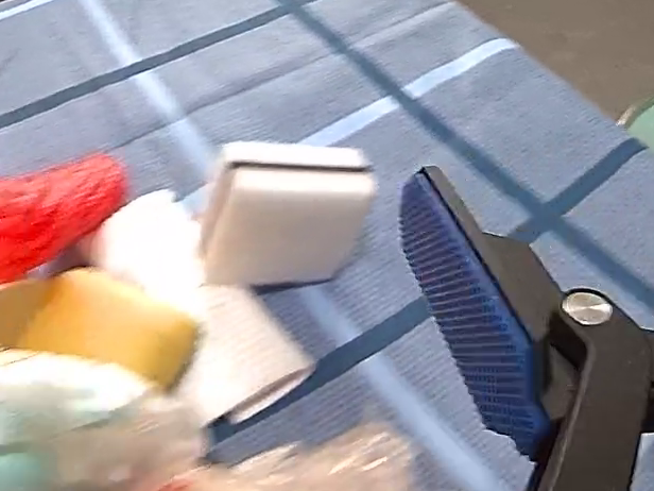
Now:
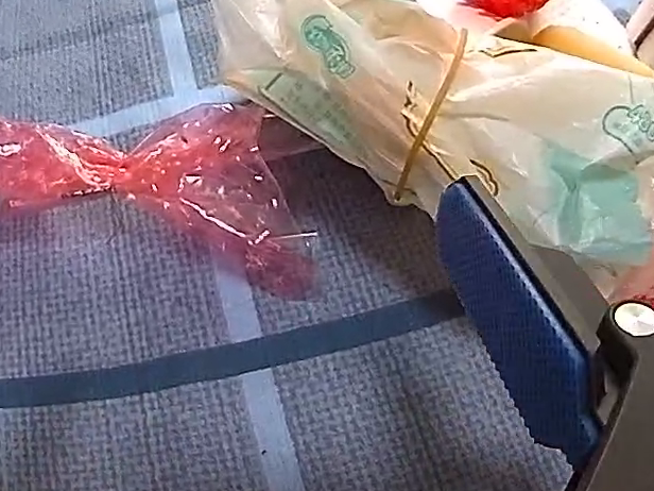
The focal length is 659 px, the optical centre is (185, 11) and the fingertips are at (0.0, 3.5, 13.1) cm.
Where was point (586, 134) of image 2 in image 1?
out of view
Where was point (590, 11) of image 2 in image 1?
[153, 226]
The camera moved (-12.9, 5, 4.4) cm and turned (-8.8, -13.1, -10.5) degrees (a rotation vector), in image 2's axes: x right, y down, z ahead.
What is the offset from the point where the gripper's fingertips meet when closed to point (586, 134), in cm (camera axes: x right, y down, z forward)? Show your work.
Same point in image 1: out of view, so can't triangulate
Depth by eye ~ 12.7 cm
Right of the camera ~ 9.1 cm
Down from the camera ~ 2.8 cm
From the fingertips = (right, down, depth) - fingertips = (9.1, 2.8, 12.7) - (0.0, 3.5, 13.1) = (9.1, -0.7, -0.4) cm
Between the fingers? no
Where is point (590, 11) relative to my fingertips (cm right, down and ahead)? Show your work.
Same point in image 1: (153, 226)
Lens distortion: too large to triangulate
Depth by eye ~ 23.4 cm
Right of the camera ~ 16.7 cm
Down from the camera ~ 0.0 cm
From the fingertips = (right, down, depth) - fingertips = (16.7, 0.0, 23.4) - (0.0, 3.5, 13.1) = (16.7, -3.5, 10.3) cm
Between the fingers? no
